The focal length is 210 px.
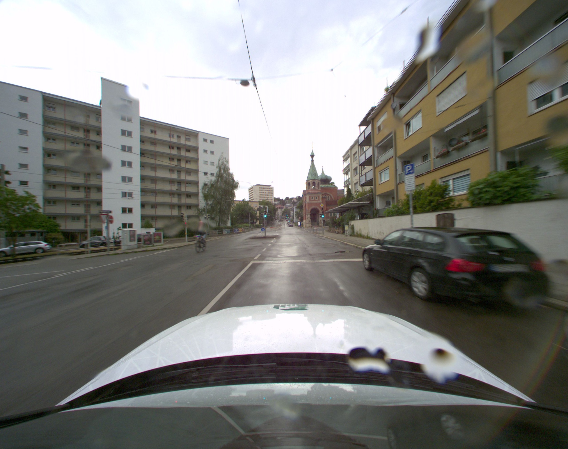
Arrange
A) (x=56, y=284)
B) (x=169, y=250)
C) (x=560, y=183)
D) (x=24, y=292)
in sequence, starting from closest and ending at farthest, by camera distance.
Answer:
(x=24, y=292) → (x=56, y=284) → (x=560, y=183) → (x=169, y=250)

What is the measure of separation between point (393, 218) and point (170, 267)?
1342cm

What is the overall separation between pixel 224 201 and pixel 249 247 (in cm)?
3664

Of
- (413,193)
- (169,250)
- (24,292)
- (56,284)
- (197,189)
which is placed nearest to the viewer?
(24,292)

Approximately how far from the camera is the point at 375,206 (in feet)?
79.0

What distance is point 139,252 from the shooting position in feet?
47.5

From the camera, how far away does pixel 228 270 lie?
23.0 feet

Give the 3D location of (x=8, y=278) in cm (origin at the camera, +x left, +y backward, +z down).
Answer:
(917, -698, 181)

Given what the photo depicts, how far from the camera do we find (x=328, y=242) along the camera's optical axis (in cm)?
1651

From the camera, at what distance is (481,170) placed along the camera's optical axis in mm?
11386

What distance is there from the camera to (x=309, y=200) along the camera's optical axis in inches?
2640

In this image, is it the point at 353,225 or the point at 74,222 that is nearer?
the point at 353,225

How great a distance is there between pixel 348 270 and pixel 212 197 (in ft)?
143

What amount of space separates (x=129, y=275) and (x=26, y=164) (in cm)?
4844

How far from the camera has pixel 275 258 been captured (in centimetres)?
925

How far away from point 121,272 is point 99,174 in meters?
47.7

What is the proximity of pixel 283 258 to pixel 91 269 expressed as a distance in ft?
23.9

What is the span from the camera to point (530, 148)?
33.8 ft

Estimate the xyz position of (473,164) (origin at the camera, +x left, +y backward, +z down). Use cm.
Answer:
(-1034, -1185, -324)

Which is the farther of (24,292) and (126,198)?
(126,198)

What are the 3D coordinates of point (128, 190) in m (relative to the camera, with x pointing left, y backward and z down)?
(28.46, -38.05, -5.73)

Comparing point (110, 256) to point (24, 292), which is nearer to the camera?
point (24, 292)

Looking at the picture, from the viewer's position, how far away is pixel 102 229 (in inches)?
1405
